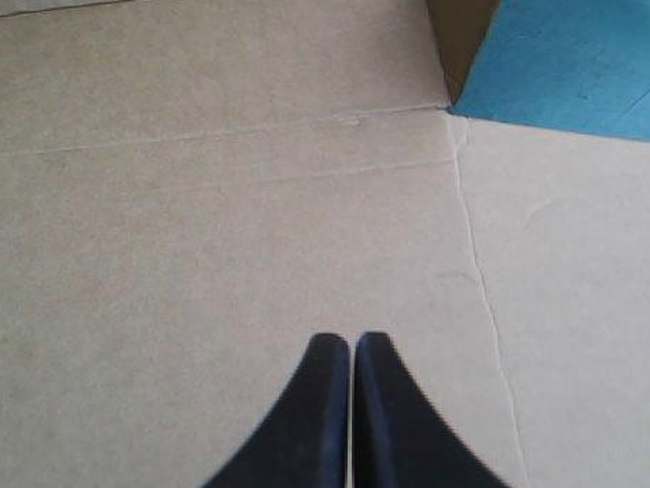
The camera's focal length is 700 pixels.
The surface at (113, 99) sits 330 millimeters from the camera.
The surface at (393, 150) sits 308 millimeters from the camera.
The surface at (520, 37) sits 346 millimeters from the camera.
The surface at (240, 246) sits 282 millimeters from the camera.
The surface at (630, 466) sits 231 millimeters from the camera.
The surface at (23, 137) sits 319 millimeters from the camera.
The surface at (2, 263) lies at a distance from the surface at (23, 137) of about 68 millimeters.
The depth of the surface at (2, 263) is 282 millimeters.
